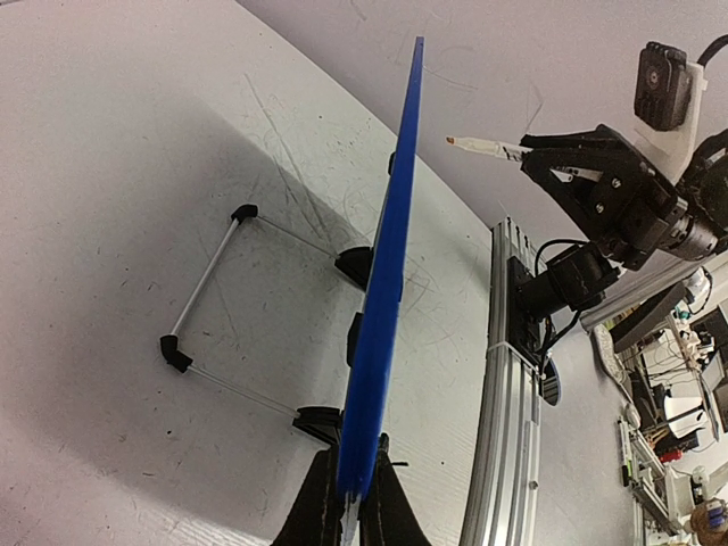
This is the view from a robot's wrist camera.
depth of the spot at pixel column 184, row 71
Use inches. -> 14.7 inches.
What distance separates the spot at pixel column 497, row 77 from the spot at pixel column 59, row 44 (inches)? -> 23.7 inches.
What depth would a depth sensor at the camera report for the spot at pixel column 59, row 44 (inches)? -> 10.8 inches.
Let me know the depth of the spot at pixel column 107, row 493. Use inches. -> 6.2 inches.
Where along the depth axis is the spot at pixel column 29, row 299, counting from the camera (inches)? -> 7.0 inches.
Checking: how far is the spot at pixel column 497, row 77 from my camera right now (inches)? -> 21.3 inches.
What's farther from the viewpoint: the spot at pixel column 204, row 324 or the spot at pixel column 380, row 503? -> The spot at pixel column 204, row 324.
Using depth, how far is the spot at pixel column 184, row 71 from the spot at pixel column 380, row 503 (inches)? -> 17.8 inches.
